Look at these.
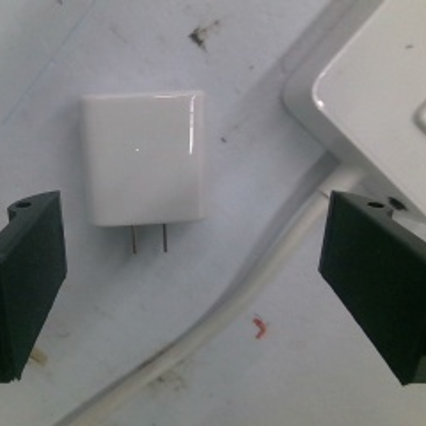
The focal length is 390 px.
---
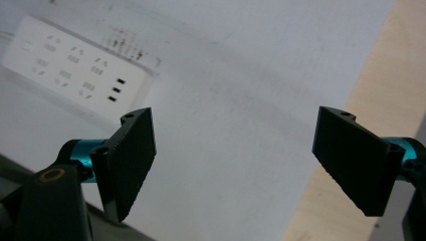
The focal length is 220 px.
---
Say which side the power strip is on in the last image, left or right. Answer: left
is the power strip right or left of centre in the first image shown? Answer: right
